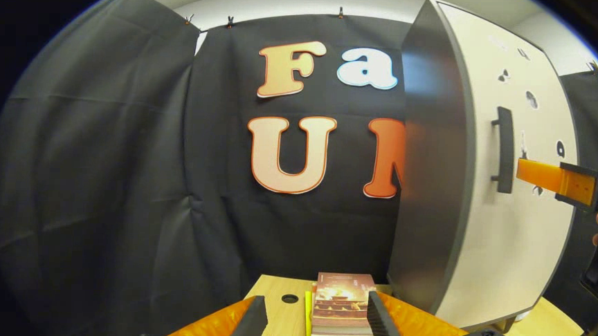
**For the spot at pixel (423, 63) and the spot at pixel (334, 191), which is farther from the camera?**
spot at pixel (334, 191)

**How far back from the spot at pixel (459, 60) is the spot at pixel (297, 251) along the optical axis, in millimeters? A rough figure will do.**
545

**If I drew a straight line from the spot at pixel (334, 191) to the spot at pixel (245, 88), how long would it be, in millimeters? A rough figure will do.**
597

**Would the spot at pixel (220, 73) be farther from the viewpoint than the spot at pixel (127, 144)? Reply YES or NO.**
YES.

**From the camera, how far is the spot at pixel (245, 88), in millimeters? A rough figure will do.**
855

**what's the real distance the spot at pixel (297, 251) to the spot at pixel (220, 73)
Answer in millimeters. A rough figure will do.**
921

